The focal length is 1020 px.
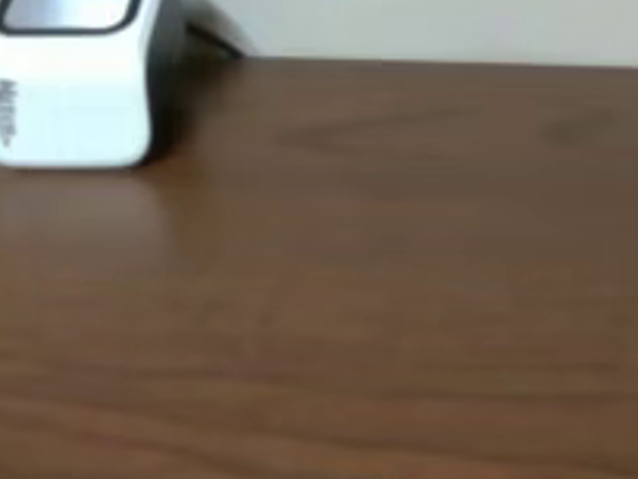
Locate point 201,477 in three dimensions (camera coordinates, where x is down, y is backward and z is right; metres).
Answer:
(0.076, -0.337, -0.036)

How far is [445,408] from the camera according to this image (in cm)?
35.0

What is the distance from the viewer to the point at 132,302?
42.3 cm

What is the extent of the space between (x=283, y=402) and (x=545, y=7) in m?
0.319

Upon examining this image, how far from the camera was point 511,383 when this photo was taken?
35.8 centimetres

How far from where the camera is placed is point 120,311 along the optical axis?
0.420 m

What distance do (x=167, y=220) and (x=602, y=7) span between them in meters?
0.277

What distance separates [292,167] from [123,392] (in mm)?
170

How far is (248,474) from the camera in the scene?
0.336m

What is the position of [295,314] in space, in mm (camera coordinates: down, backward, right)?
(29, -406, -7)

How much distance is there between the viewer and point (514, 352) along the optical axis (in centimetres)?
37.1

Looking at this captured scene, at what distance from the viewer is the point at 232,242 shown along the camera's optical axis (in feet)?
1.496

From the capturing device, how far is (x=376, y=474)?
32.9cm

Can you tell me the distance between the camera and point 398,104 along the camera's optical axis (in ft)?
1.834

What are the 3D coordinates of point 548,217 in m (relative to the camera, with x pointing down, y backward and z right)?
(-0.010, -0.447, 0.104)
